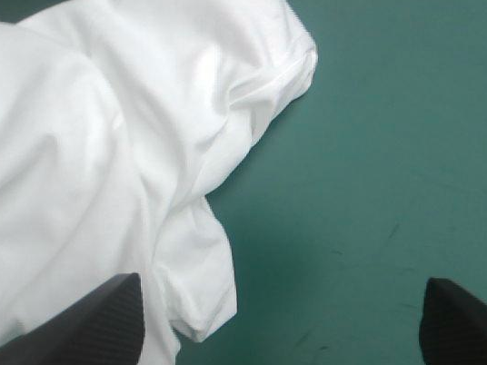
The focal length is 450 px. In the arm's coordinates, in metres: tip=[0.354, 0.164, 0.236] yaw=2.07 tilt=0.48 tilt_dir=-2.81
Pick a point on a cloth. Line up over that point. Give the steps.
Cloth: at (130, 99)
Spot straight below the gripper: (257, 270)
Offset right in the image ≈ -0.073 m
Offset up in the image ≈ 0.093 m
Image right, in the arm's axes = (cos(yaw), sin(yaw)) = (cos(2.07), sin(2.07)) = (-0.479, 0.878)
Image up, in the arm's axes = (-sin(yaw), cos(yaw)) = (-0.878, -0.479)
Move = offset right * image right + offset up * image up = -0.073 * (-0.479, 0.878) + 0.093 * (-0.878, -0.479) = (-0.047, -0.109) m
New position = tip + move = (0.354, 0.164) + (-0.047, -0.109) = (0.307, 0.055) m
Length of the move = sqrt((-0.047)^2 + (-0.109)^2) = 0.119 m
Lined up before the move (within 0.02 m)? 0.119 >= 0.02, so no
